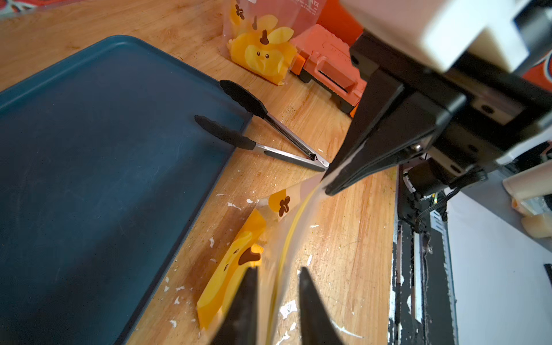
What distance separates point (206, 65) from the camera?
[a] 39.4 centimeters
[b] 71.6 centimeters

a

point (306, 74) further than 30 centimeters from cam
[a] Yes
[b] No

a

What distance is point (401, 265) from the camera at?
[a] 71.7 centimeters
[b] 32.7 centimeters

b

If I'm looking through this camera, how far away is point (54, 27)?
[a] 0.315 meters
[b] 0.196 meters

a

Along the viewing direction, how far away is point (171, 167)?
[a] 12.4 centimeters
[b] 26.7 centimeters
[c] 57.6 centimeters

b

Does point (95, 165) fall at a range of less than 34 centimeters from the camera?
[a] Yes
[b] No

a

